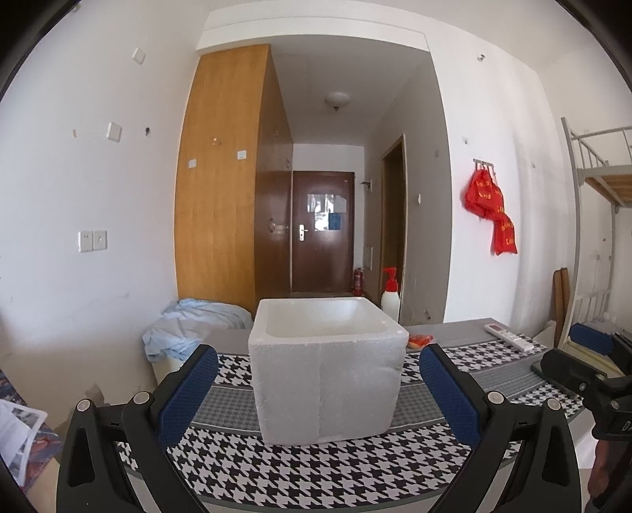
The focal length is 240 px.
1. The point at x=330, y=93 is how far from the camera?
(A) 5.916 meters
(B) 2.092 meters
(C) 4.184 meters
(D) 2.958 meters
B
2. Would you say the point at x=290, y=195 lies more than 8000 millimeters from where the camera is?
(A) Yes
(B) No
B
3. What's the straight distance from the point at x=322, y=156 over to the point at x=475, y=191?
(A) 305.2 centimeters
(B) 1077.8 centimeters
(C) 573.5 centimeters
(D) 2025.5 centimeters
A
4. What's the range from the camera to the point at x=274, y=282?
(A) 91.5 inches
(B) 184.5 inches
A
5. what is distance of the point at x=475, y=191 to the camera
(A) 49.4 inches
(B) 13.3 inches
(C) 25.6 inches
A
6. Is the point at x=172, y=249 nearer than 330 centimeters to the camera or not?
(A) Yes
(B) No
A
